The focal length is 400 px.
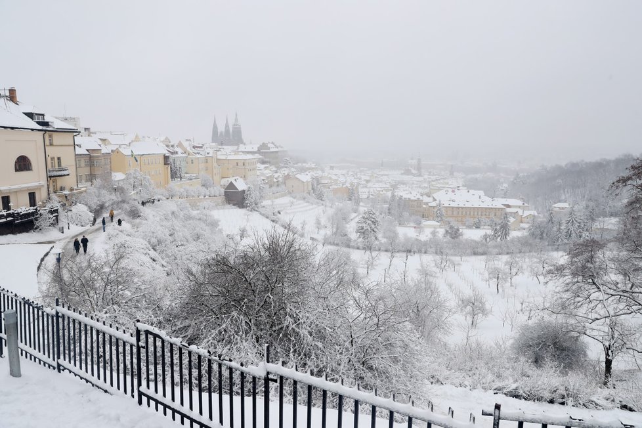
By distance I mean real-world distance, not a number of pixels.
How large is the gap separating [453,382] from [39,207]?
83.7 feet

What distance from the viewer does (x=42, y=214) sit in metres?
22.8

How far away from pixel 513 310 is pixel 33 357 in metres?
37.9

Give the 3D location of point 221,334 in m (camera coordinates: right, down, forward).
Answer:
(-2.96, 3.58, 11.77)

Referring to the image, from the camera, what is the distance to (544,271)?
1762 inches

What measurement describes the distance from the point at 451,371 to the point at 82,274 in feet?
50.0

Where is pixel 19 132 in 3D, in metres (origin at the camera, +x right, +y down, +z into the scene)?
(-18.33, -4.93, 24.05)

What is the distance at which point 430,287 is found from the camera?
3303 cm

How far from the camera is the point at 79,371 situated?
531cm

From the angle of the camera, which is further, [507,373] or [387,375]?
[507,373]

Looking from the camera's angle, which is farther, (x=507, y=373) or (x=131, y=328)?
(x=507, y=373)

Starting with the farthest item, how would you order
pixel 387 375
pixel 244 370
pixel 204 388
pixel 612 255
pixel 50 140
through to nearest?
pixel 50 140 → pixel 612 255 → pixel 387 375 → pixel 204 388 → pixel 244 370

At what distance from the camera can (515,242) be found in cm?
6506

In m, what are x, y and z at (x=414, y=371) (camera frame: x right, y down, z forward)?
(2.92, 4.91, 12.37)

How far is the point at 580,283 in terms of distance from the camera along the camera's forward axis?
22.2 m

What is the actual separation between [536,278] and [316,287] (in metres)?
41.4

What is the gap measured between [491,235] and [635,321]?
48.7 meters

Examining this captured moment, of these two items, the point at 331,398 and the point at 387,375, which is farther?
the point at 387,375

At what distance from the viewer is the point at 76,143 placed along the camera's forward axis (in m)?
42.6

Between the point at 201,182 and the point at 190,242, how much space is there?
4023 cm

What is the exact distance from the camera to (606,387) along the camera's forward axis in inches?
656

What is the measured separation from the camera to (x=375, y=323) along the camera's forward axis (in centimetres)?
1255

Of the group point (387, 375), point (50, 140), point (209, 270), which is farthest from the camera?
point (50, 140)
